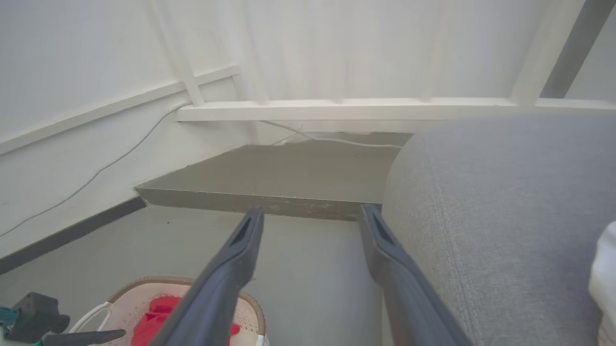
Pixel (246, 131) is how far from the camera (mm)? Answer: 901 mm
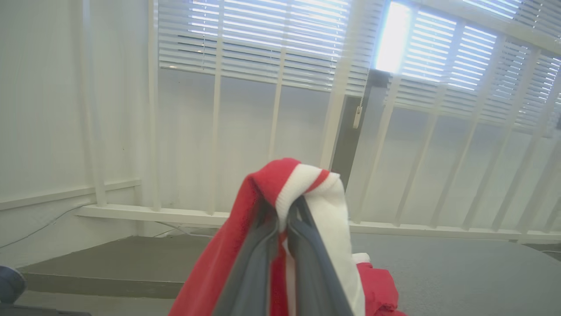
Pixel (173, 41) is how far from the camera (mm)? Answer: 745 mm
